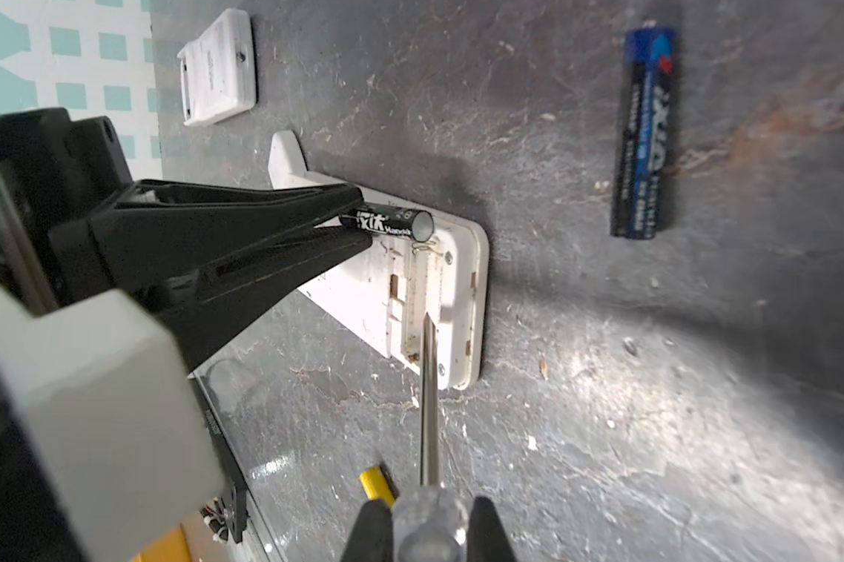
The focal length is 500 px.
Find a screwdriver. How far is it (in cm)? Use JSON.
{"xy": [428, 396], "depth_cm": 12.8}
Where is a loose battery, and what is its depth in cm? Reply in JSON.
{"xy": [645, 130], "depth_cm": 10.6}
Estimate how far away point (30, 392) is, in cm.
6.1
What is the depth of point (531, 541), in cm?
16.1
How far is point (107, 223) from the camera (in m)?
0.129
